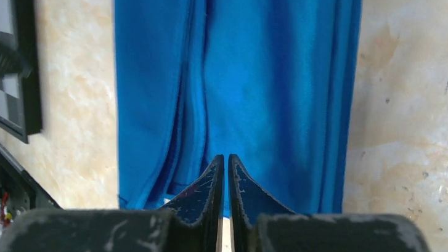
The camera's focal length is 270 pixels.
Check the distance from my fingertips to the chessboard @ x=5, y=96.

About 0.326 m straight-line.

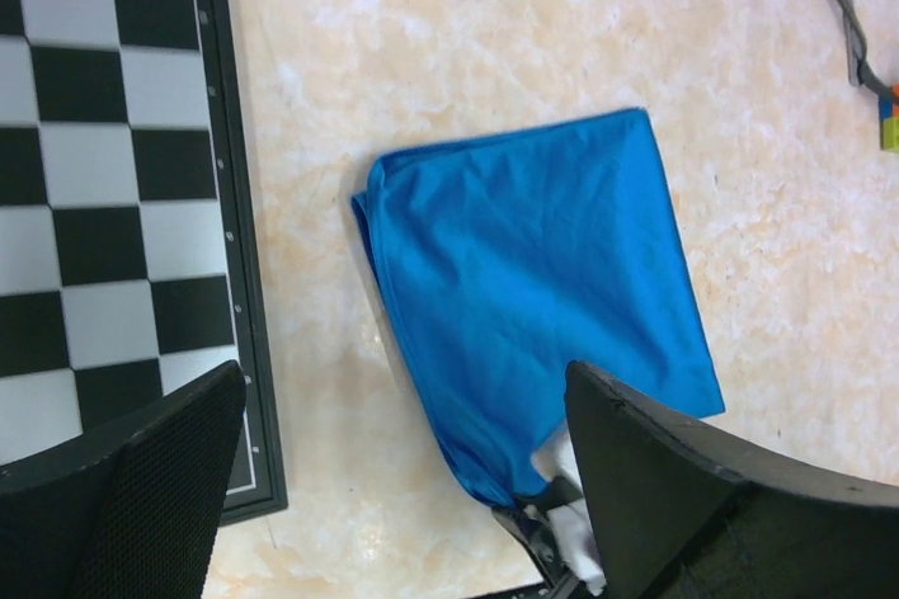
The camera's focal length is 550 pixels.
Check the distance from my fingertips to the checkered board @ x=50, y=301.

About 0.177 m straight-line.

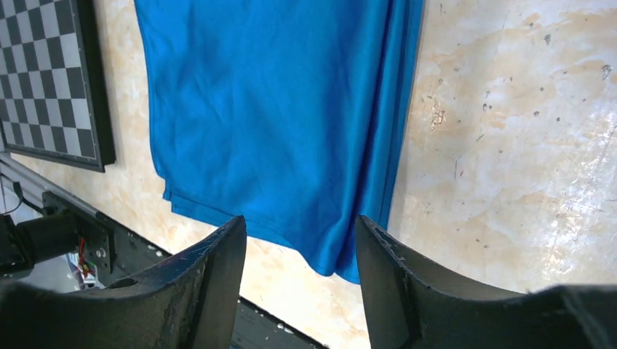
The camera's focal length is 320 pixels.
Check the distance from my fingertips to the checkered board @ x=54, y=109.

About 0.430 m straight-line.

